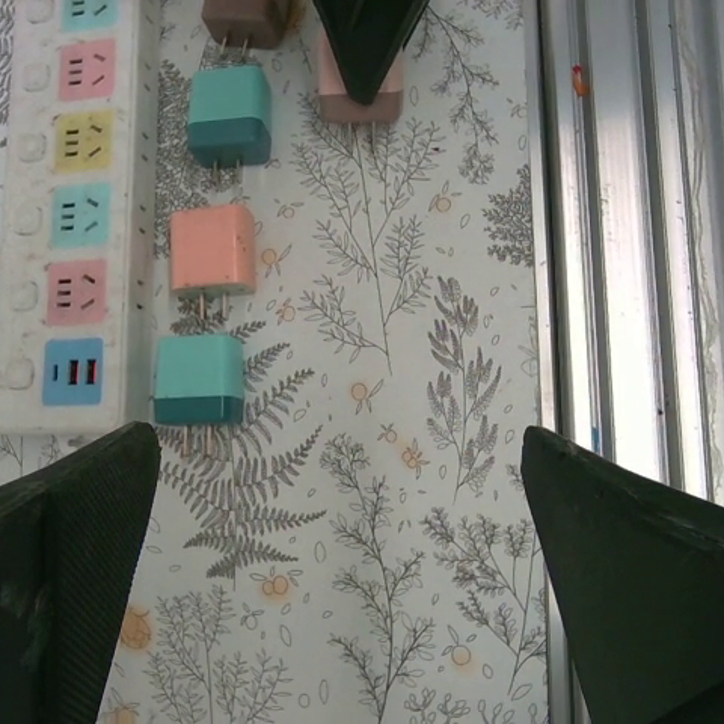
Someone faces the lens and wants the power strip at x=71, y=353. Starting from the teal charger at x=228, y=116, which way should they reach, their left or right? Right.
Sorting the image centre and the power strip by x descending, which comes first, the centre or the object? The centre.
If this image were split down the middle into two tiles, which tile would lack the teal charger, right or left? Right.
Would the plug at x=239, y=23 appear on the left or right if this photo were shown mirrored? Right.
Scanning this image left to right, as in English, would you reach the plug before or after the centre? Before.
